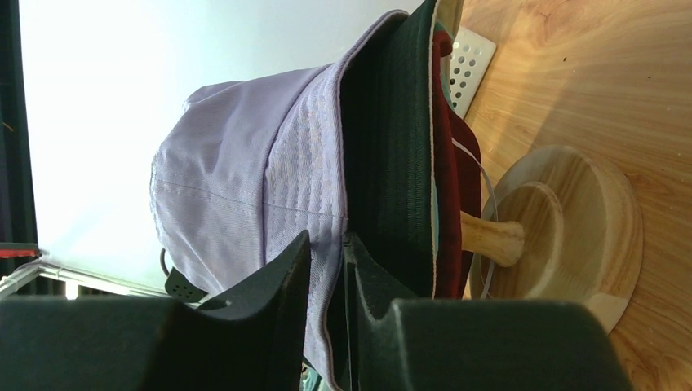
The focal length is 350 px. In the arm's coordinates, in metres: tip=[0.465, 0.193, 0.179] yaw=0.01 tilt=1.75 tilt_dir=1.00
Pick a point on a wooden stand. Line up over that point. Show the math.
Wooden stand: at (563, 248)
Going straight down, the gripper lands at: (664, 341)
Offset right in the image ≈ 0.017 m (measured in the arm's xy plane; from this camera angle, the point appears left of the landing spot)
Offset up in the image ≈ 0.047 m
Image right, in the arm's axes = (cos(yaw), sin(yaw)) = (cos(0.01), sin(0.01)) = (1.000, 0.010)
Image up, in the arm's axes = (-sin(yaw), cos(yaw)) = (-0.010, 1.000)
Move = offset right × image right + offset up × image up = 0.017 × (1.000, 0.010) + 0.047 × (-0.010, 1.000) = (0.017, 0.047) m
New position = tip + move = (0.465, 0.193) + (0.017, 0.047) = (0.482, 0.240) m
Length of the move = √(0.017² + 0.047²) = 0.050 m
Already lined up (within 0.02 m)? 0.050 ≥ 0.02, so no
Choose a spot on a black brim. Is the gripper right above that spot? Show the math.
Black brim: at (385, 85)
Going straight down, the gripper lands at: (664, 341)
Offset right in the image ≈ 0.067 m (measured in the arm's xy plane; from this camera angle, the point appears left of the landing spot)
Offset up in the image ≈ 0.020 m
Image right, in the arm's axes = (cos(yaw), sin(yaw)) = (cos(0.01), sin(0.01)) = (1.000, 0.010)
Image up, in the arm's axes = (-sin(yaw), cos(yaw)) = (-0.010, 1.000)
Move = offset right × image right + offset up × image up = 0.067 × (1.000, 0.010) + 0.020 × (-0.010, 1.000) = (0.067, 0.021) m
New position = tip + move = (0.465, 0.193) + (0.067, 0.021) = (0.532, 0.214) m
Length of the move = √(0.067² + 0.021²) = 0.070 m
Lined up (within 0.02 m)? 0.070 ≥ 0.02, so no
